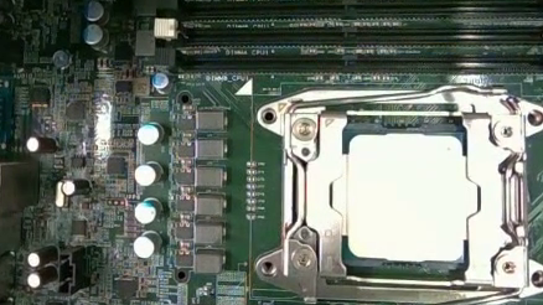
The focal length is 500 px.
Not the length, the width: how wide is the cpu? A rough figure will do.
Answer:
4 cm.
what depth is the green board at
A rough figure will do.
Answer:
19 cm.
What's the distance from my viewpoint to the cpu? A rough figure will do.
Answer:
17 cm.
